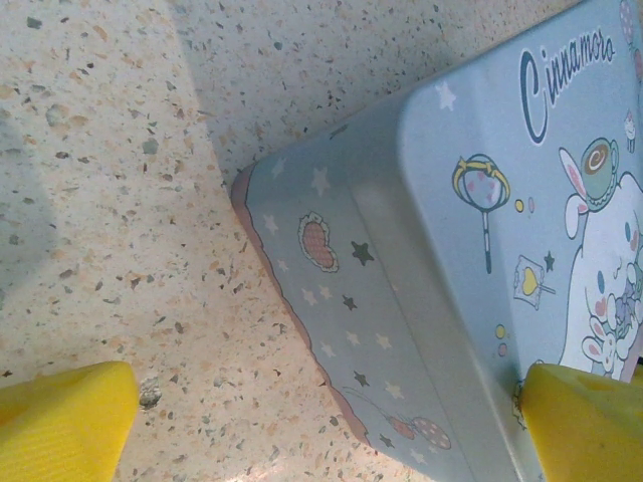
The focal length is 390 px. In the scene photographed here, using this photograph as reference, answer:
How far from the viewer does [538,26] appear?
10.5cm

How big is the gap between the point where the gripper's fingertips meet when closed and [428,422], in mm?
38

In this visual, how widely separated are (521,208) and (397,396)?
0.06 meters

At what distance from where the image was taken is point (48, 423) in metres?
0.07

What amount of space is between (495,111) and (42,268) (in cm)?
11.6

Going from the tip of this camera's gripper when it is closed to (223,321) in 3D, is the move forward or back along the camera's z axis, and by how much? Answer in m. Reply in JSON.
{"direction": "forward", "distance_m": 0.033}

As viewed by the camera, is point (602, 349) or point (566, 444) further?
point (602, 349)

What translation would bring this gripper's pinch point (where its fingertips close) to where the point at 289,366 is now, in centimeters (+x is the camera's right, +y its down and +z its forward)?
(-1.3, 1.1, 4.7)

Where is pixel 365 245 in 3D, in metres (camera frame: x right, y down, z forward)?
(0.010, 0.001, 0.088)

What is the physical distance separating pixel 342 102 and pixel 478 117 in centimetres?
8.6

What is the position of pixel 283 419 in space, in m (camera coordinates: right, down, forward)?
(-0.013, 0.063, 0.138)

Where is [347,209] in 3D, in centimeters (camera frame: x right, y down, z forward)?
(0.6, -0.7, 8.5)

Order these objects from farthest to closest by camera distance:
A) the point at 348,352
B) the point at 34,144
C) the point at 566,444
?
1. the point at 348,352
2. the point at 34,144
3. the point at 566,444

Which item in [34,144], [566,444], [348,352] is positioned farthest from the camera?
[348,352]

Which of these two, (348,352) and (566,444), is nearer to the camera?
(566,444)

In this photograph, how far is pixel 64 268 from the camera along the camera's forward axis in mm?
100

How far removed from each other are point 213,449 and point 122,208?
0.08m

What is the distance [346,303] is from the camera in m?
0.11

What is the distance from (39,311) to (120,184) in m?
0.04

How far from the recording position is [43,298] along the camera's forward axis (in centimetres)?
9.7

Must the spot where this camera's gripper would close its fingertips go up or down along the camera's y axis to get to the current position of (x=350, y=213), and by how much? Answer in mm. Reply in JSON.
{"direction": "up", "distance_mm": 40}

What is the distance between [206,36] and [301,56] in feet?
0.12

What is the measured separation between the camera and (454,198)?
78 mm

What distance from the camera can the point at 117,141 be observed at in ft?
0.36

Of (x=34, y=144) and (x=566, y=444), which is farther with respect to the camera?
(x=34, y=144)

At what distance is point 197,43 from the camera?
0.12 m

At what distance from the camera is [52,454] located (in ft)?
0.22
